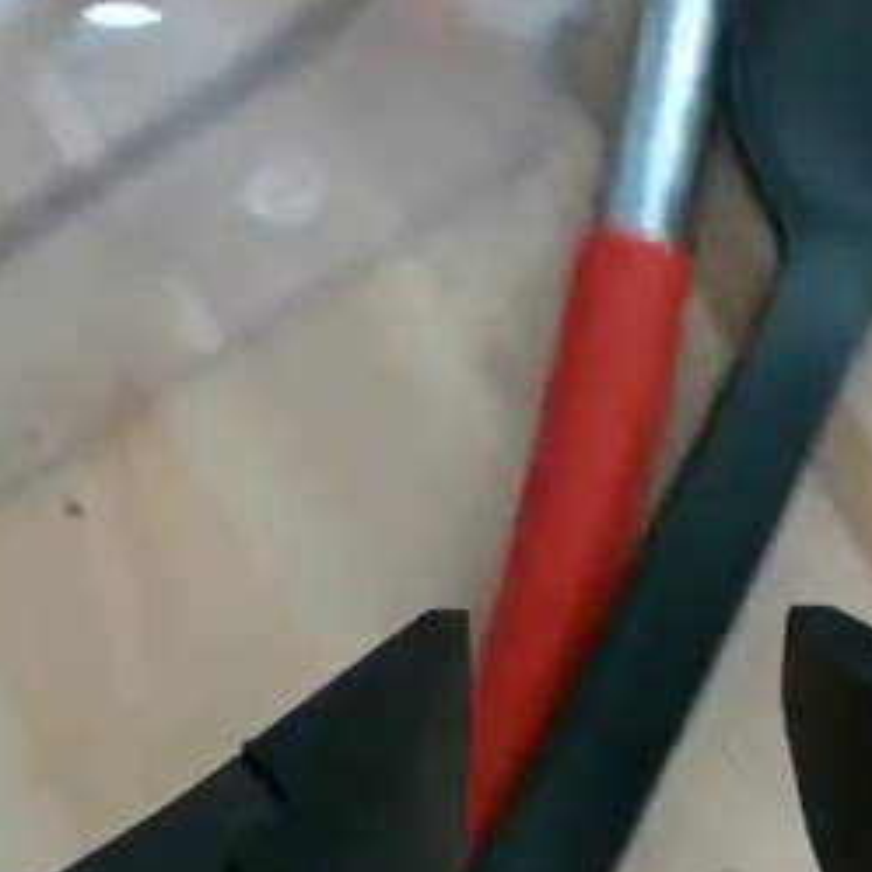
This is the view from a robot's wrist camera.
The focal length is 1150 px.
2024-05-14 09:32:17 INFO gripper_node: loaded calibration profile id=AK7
1. In the real world, how wide is the red handle at 583,450?
0.7 in
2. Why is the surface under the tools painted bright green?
It isn't green, it's a pale, light wood-like colour.
3. longest dimension the red handle at 583,450
3.5 in
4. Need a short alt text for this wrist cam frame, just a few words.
Utensil handles between gripper fingers
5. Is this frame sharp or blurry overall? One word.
Blurry
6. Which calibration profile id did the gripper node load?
The gripper node loaded calibration profile AK7.
7. What distance is the red handle at 583,450 from the camera at?
6.9 in
